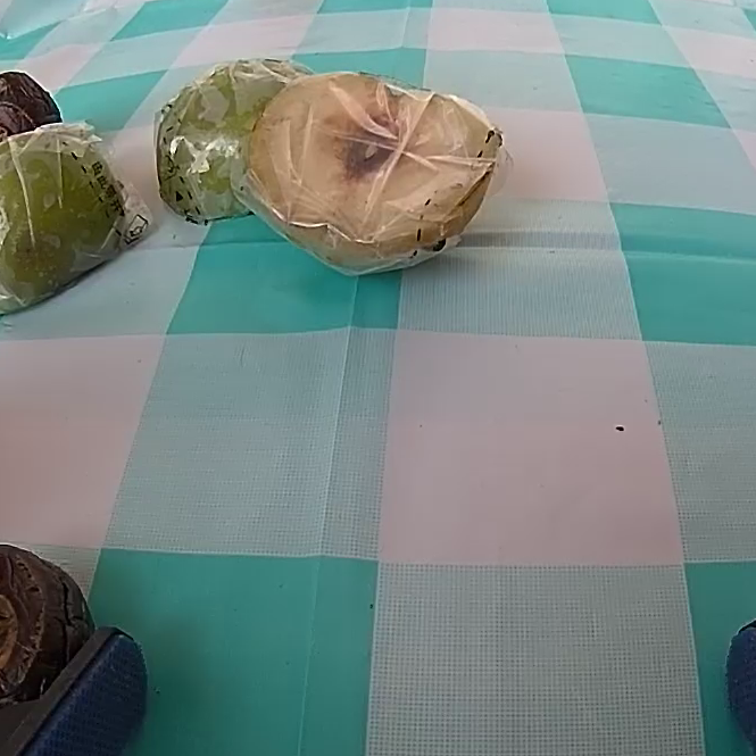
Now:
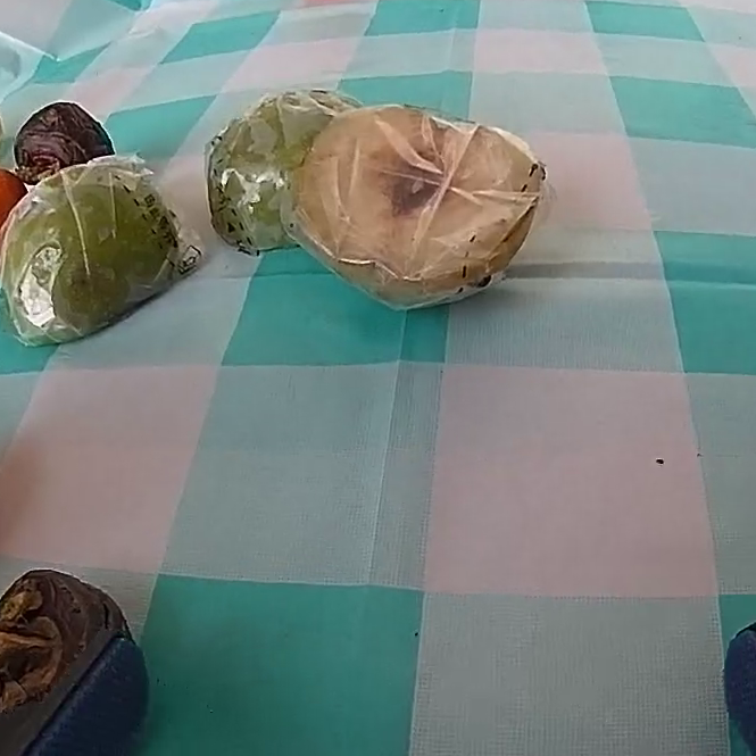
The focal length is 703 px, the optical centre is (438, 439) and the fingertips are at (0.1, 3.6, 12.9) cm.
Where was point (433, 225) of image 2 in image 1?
[387, 189]
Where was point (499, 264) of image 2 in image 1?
[454, 228]
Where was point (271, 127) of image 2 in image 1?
[222, 95]
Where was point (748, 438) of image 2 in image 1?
[710, 407]
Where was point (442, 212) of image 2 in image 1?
[396, 176]
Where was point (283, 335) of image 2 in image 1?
[231, 304]
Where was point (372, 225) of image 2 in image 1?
[324, 189]
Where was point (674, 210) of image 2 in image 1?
[631, 184]
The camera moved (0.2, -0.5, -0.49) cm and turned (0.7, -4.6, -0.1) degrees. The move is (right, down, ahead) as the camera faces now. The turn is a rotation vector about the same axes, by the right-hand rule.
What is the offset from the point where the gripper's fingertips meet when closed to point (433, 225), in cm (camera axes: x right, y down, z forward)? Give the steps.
Match in image 1: (387, 189)
Lens distortion: too large to triangulate
Depth by eye ≈ 15.3 cm
Right of the camera = (x − centre x) × depth ÷ focal length = (433 − 438) × 15.3 ÷ 703 = -0.1 cm
Down from the camera = (y − centre y) × depth ÷ focal length = (225 − 439) × 15.3 ÷ 703 = -4.7 cm
Offset = (right, down, depth) − fingertips = (-0.1, -4.7, 15.3) − (0.1, 3.6, 12.9) = (-0.2, -8.3, 2.4) cm
Between the fingers? no
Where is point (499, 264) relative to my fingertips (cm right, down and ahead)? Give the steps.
Match in image 1: (454, 228)
Lens distortion: too large to triangulate
Depth by eye ≈ 15.5 cm
Right of the camera ≈ 1.4 cm
Down from the camera ≈ -4.0 cm
Offset = (right, down, depth) − fingertips = (1.4, -4.0, 15.5) − (0.1, 3.6, 12.9) = (1.3, -7.6, 2.6) cm
Between the fingers? no
